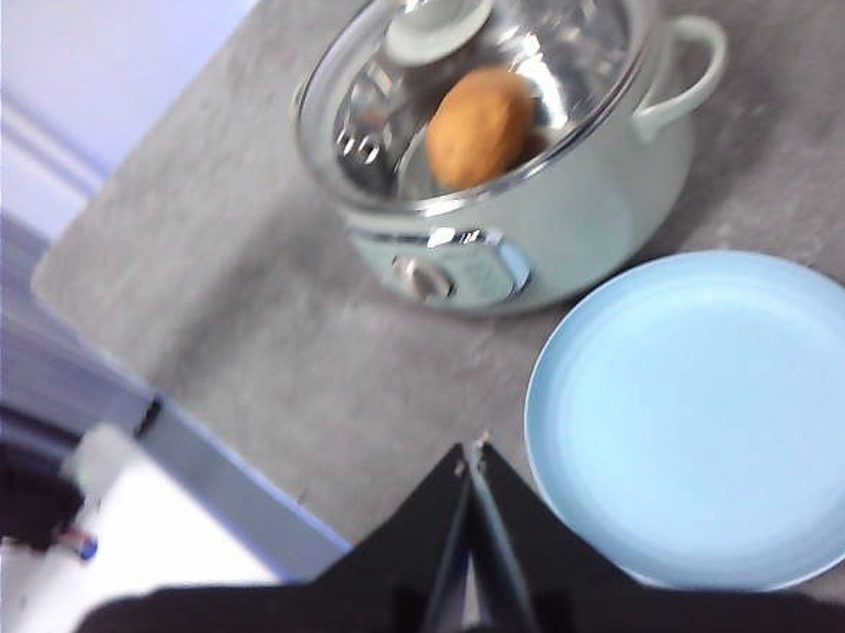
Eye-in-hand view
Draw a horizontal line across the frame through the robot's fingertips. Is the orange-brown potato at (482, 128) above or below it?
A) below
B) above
B
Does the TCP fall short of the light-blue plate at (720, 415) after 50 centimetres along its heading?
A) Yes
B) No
B
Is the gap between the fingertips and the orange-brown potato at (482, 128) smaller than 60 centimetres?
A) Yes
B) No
A
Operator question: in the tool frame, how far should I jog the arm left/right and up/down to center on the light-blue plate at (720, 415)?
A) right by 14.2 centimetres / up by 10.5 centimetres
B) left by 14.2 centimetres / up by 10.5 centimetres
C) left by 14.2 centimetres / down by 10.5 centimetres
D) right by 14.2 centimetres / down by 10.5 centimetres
D
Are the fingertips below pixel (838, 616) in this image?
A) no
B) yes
A
